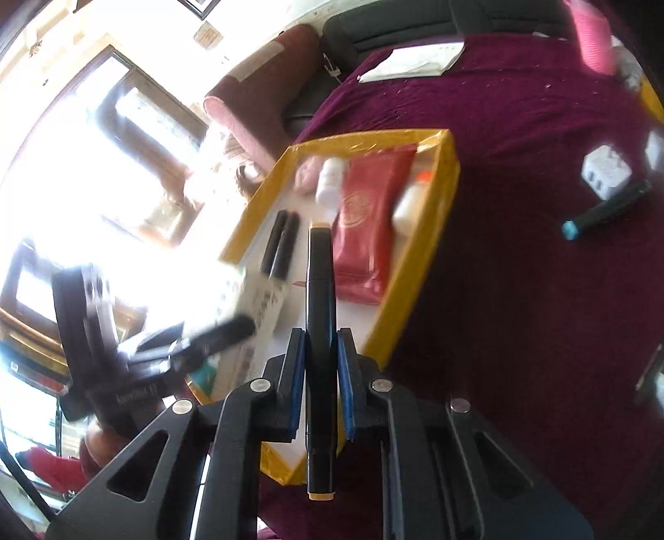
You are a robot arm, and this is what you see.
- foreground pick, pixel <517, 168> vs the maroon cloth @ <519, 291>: maroon cloth @ <519, 291>
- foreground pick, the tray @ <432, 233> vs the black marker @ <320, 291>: black marker
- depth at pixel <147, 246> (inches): 95.5
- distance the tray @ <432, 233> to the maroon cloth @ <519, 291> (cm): 8.1
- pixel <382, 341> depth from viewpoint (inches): 6.4
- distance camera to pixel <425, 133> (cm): 19.7
